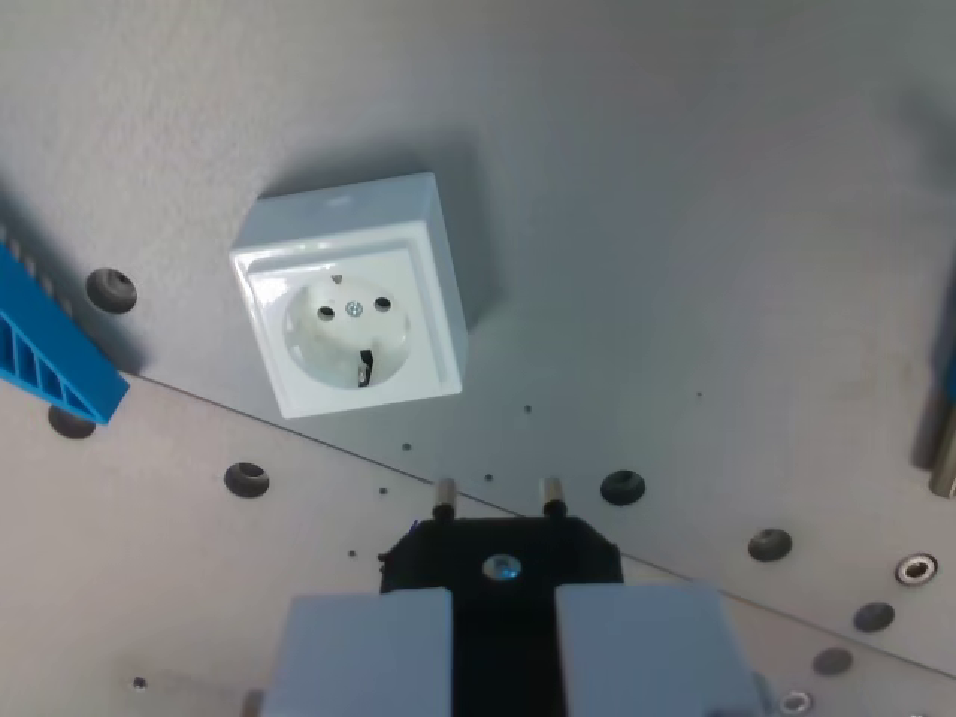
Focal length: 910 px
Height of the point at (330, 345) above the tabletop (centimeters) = 3.4
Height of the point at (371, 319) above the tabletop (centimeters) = 3.1
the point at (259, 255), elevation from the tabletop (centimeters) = 4.4
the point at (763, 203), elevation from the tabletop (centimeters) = 0.0
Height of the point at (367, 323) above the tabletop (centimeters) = 3.1
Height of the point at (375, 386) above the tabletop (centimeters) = 4.9
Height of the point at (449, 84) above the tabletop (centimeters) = 0.0
